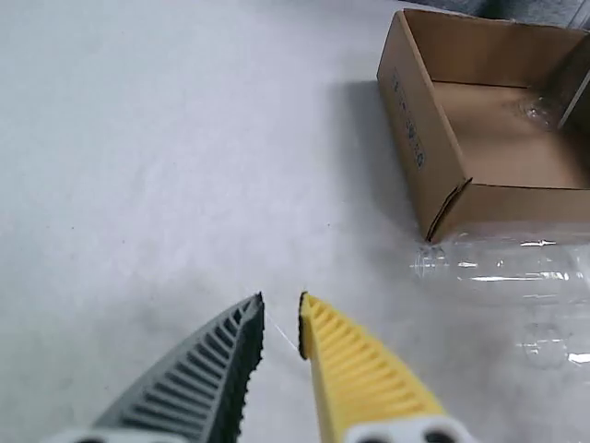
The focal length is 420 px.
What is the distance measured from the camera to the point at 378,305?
0.200 meters

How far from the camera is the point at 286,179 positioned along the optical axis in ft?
0.792

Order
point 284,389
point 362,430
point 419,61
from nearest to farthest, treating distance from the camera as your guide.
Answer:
point 362,430
point 284,389
point 419,61

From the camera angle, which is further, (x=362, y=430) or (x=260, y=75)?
(x=260, y=75)

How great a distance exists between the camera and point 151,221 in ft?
0.707

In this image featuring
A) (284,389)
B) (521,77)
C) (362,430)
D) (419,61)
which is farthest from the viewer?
(521,77)

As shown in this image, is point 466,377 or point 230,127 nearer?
point 466,377

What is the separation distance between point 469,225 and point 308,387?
0.117 metres

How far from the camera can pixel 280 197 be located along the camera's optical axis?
0.767 ft

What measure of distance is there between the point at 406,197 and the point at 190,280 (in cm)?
13.2

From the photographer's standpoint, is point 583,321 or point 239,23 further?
point 239,23

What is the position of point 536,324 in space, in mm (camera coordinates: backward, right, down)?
(-206, 119, 50)

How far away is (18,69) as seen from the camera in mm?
265

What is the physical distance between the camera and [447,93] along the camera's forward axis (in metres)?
0.309

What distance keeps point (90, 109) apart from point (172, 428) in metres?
0.226

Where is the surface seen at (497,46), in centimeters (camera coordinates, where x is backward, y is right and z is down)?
(-29.1, 14.1, -12.3)

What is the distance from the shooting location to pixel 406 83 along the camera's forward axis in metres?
0.264

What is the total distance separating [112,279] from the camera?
0.195 metres

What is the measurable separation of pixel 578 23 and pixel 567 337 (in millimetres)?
292

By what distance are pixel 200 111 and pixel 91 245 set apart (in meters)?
0.107

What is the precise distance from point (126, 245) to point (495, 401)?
18.3cm

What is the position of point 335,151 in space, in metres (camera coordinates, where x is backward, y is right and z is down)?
(-0.257, 0.025, -0.044)

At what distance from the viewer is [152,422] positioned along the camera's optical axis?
7.9cm
